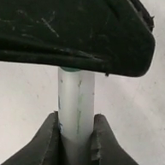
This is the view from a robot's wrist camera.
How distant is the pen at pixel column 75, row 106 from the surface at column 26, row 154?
2.5 centimeters
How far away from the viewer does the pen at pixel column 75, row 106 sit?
11.5 centimeters
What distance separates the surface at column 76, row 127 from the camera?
11.6 centimeters
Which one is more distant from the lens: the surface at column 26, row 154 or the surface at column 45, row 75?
the surface at column 45, row 75
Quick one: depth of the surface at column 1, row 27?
9.2 centimeters
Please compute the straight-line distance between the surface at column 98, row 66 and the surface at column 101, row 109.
19.0 centimeters
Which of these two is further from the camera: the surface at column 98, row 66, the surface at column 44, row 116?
the surface at column 44, row 116
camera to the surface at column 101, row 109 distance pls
28.3 centimeters
